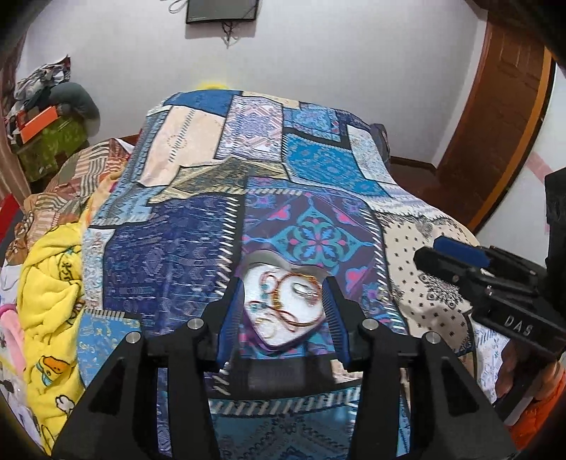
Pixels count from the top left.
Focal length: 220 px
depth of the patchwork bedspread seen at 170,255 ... 9 in
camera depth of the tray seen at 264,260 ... 9 in
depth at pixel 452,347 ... 7 in
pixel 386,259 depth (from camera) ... 11 in
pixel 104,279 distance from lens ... 9 in
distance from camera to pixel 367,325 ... 3 in
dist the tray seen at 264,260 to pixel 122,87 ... 61 in
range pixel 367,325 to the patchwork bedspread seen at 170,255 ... 9 in
